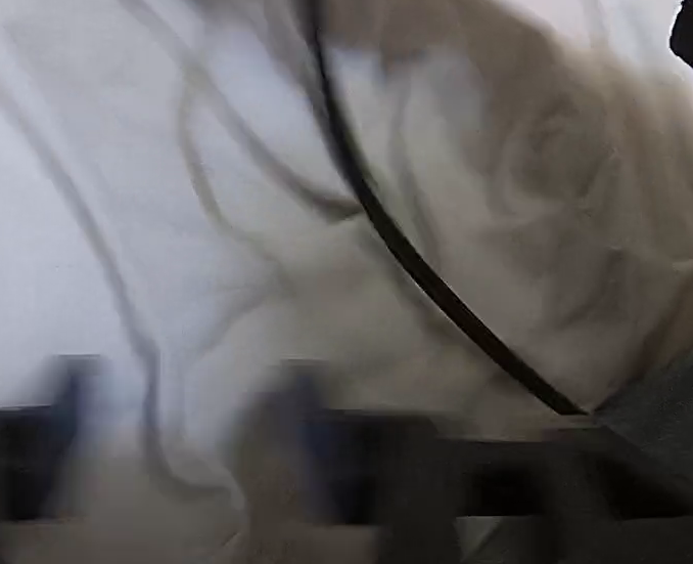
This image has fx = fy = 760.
Query: Range to point <333, 137> in inches? Roughly is fine. Tell me briefly.
Result: I'd say 8 in.
Query: Estimate depth: point <194, 383>. Measure in inches. Roughly is fine. Tell me briefly.
Result: Estimated at 6 in.
Query: Let me know the depth of point <581, 535>. Measure in inches. Roughly is fine. Tell me briefly.
Result: It's roughly 3 in from the lens.
Query: At what distance from the camera does point <629, 15> appear in inches? Roughly is fine. Tell me briefly.
Result: Looks like 12 in.
Query: Estimate how far point <629, 15> lies from point <22, 236> in the physical scene. Measure in inches. Roughly is fine. Tell me briefly.
Result: I'd say 10 in.
Query: How far off is point <581, 535> from point <532, 302> in inches? Roughly is fine. Tell me briefly.
Result: It comes to 5 in.
Query: Which is farther out, point <22, 236> or point <532, 302>? Tell me briefly.
Result: The farther one is point <532, 302>.
Query: how far apart point <333, 137> and point <194, 383>
Measure in inches. Roughly is fine. Tell me briefly.
Result: Best guess: 3 in.
